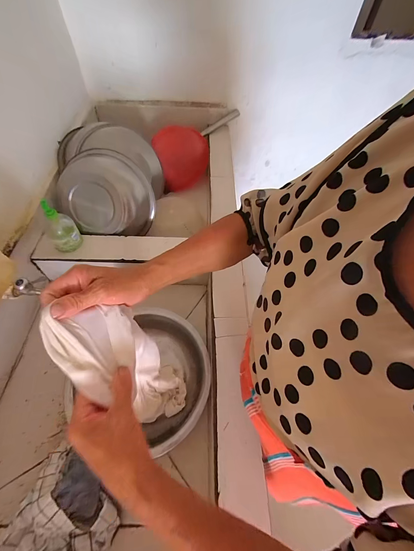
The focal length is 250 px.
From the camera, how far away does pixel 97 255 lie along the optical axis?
0.76m

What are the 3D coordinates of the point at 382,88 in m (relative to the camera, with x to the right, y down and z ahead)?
(0.857, -0.916, 1.205)

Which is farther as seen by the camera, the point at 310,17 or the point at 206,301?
the point at 310,17

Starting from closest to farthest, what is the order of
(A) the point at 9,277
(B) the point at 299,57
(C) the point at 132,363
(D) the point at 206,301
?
(C) the point at 132,363
(A) the point at 9,277
(D) the point at 206,301
(B) the point at 299,57

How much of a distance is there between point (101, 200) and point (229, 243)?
0.61 meters

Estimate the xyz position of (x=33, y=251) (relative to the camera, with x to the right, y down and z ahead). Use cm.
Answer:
(-53.8, -7.6, 76.1)

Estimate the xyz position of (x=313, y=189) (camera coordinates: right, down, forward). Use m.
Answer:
(0.116, -0.094, 0.271)

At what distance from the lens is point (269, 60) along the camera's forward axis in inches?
43.01

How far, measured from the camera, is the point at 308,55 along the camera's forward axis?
1.09m

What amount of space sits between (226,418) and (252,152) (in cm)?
138.2

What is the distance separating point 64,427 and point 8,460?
0.13 metres

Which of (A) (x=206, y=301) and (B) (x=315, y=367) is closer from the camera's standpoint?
(B) (x=315, y=367)

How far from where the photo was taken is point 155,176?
3.395 feet

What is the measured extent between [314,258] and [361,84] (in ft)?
4.84

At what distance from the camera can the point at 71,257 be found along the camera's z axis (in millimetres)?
750

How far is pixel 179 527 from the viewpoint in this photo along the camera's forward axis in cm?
22.4

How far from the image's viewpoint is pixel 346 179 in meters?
0.23

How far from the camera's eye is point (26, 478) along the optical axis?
1.886 ft

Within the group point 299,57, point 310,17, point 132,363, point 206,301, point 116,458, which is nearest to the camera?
point 116,458

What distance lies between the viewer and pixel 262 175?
1551 millimetres

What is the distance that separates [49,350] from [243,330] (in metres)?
0.47

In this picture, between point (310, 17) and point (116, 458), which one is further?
point (310, 17)

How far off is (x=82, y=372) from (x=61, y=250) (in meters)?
0.59
